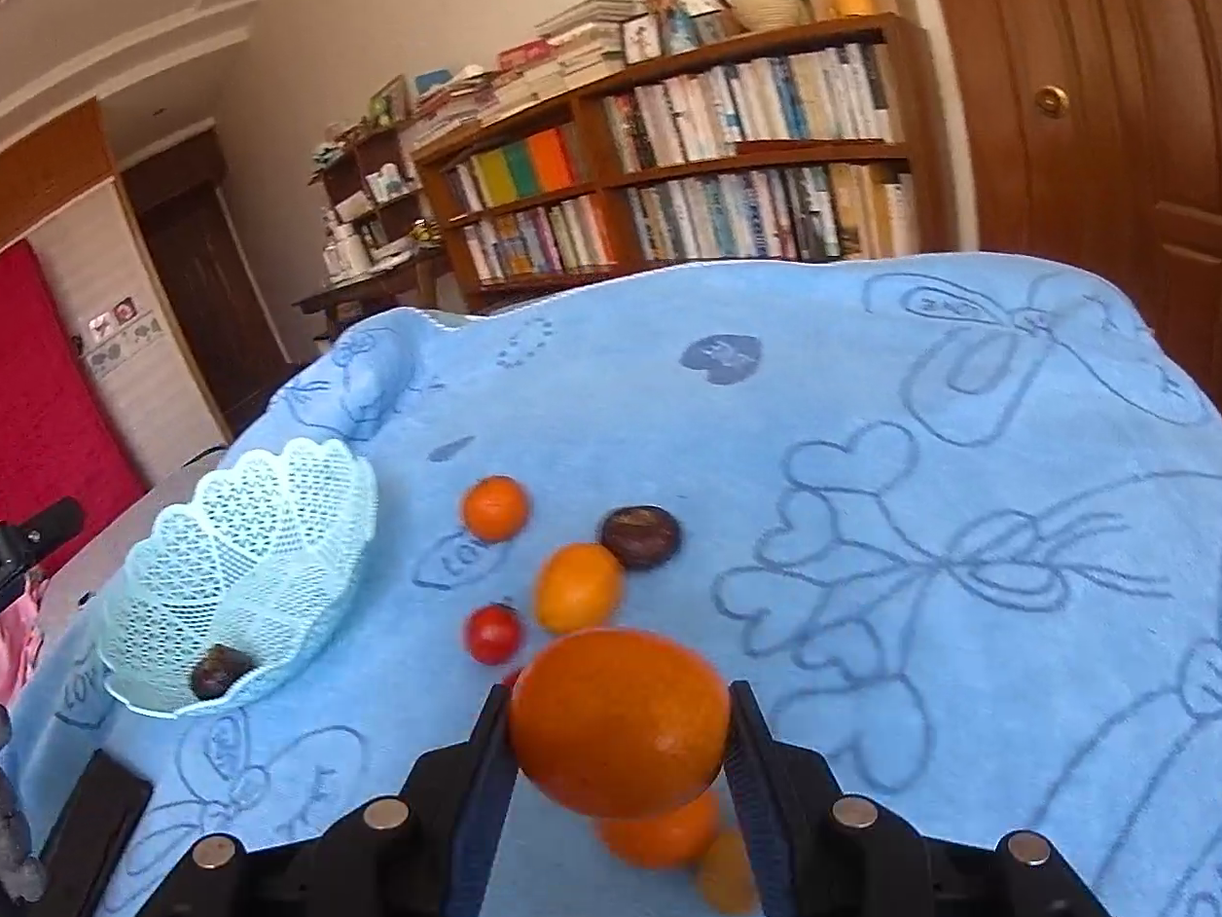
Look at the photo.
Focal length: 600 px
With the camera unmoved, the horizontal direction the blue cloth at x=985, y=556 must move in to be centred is left.
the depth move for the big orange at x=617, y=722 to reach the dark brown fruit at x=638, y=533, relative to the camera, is farther
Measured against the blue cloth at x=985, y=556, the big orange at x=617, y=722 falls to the left in the image.
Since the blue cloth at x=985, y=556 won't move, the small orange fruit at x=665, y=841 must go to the right in the image to meet it.
